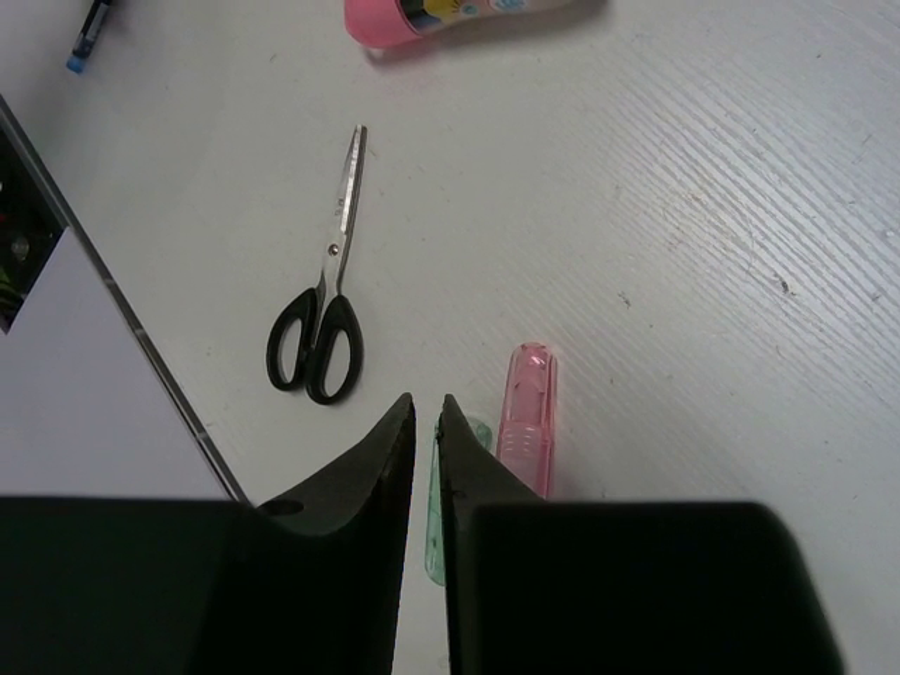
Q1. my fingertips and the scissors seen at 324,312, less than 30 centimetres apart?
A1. Yes.

